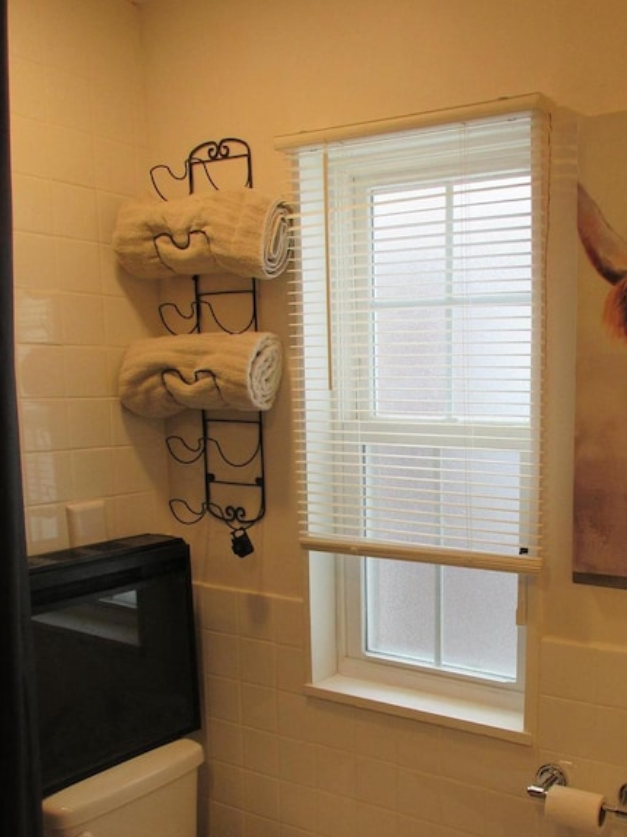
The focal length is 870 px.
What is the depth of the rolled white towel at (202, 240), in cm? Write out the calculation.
Endpoints: (113, 233), (292, 235)
Physical size ≈ 38.1 cm
Size in pixels = √((292 − 113)² + (235 − 233)²) = 179 px
Depth = focal length × physical size / size in pixels = 870 × 38.1 / 179 = 185.2 cm
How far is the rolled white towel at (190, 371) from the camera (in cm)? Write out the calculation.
Endpoints: (117, 381), (283, 370)
Physical size ≈ 36.8 cm
Size in pixels = √((283 − 117)² + (381 − 370)²) = 166 px
Depth = focal length × physical size / size in pixels = 870 × 36.8 / 166 = 192.9 cm
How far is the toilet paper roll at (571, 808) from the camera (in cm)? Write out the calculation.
Endpoints: (544, 801), (605, 816)
Physical size ≈ 11.8 cm
Size in pixels = √((605 − 544)² + (816 − 801)²) = 63 px
Depth = focal length × physical size / size in pixels = 870 × 11.8 / 63 = 163.0 cm
